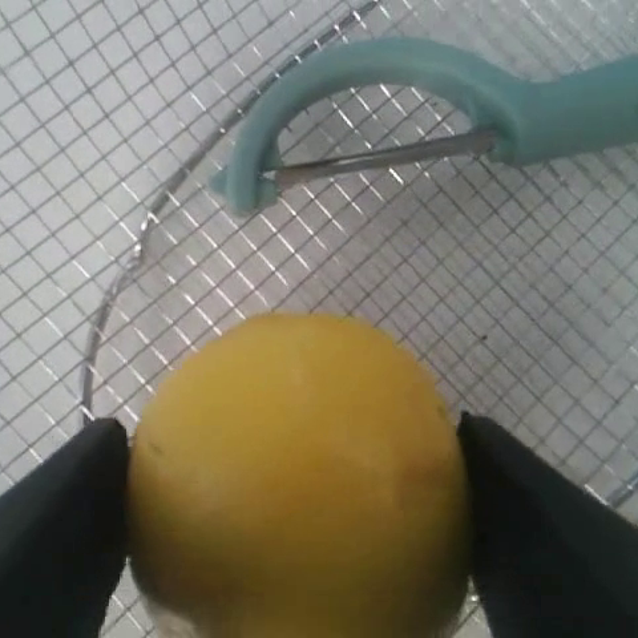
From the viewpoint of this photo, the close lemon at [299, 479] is 3.6 inches away.
